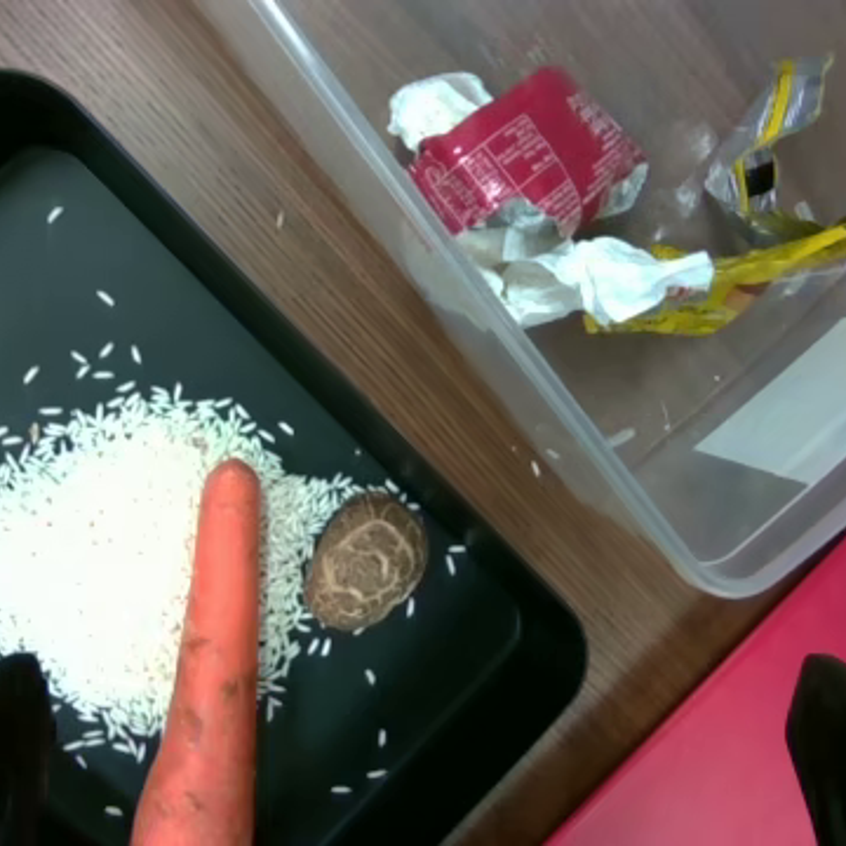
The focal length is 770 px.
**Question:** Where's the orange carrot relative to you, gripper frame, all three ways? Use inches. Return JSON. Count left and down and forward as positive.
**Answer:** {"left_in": 2.8, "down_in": 5.4, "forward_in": 3.7}

